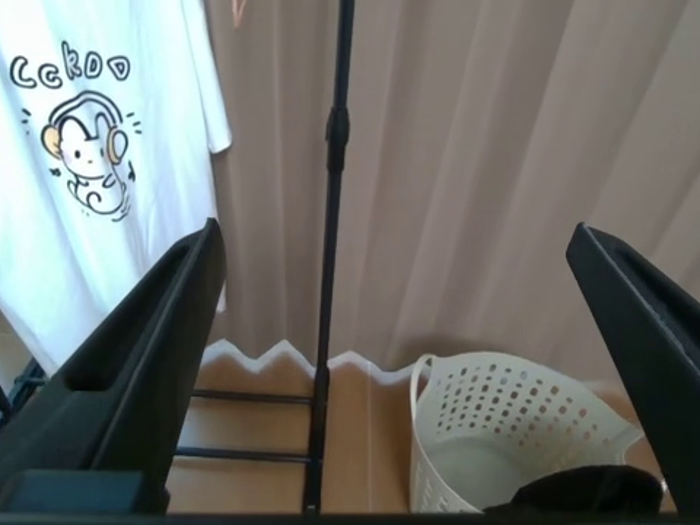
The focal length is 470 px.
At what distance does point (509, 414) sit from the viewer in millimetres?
1169

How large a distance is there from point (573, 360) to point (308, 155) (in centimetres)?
98.2

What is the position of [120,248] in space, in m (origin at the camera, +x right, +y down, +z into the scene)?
(-0.400, -0.024, 0.831)

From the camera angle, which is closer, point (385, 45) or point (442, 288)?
point (385, 45)

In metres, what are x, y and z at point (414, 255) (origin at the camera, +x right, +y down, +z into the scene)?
(0.159, -0.016, 1.138)

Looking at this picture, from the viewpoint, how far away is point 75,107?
0.680m

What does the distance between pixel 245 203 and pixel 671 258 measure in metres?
1.023

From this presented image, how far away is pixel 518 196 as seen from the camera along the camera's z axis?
40.10 inches

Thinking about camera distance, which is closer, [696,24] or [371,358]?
[696,24]

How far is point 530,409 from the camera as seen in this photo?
1.140m

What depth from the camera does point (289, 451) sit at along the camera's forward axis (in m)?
1.187

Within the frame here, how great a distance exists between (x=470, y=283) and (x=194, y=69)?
78.2 centimetres

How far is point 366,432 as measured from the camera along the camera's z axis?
1.251m

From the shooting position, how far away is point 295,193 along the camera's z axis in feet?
3.498

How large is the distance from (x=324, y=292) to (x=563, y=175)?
56.4cm

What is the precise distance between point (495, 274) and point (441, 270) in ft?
0.444

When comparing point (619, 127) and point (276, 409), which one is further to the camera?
point (276, 409)

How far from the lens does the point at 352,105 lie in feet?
3.030

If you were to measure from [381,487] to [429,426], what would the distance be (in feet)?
0.636

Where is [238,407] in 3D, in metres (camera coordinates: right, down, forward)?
(-0.298, 0.391, 1.274)

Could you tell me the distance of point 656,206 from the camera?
1026 millimetres
